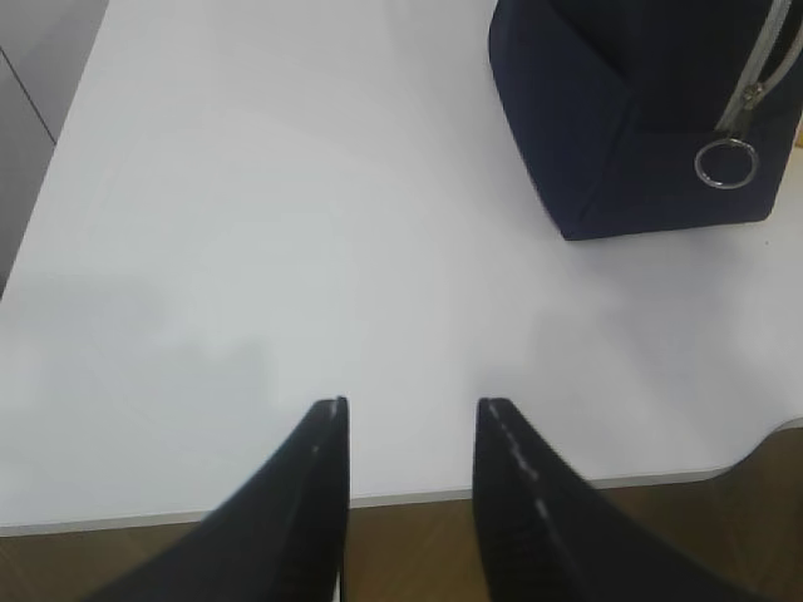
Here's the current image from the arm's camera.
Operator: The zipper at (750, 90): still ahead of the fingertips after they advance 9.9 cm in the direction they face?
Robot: yes
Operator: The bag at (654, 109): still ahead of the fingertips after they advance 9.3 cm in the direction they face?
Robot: yes
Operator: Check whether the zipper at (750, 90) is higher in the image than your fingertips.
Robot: Yes.
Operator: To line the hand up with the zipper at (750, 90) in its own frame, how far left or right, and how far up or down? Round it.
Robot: In the gripper's own frame, pointing the fingers straight at the zipper at (750, 90) calls for a shift of 17 cm right and 5 cm up.
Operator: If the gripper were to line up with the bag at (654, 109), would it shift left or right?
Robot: In this image, the bag at (654, 109) sits on the gripper's right.
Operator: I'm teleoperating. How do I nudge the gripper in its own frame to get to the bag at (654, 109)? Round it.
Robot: In the end effector's own frame, reaching the bag at (654, 109) takes a move of 13 cm right, 4 cm up and 23 cm forward.
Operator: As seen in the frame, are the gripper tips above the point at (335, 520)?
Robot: Yes.
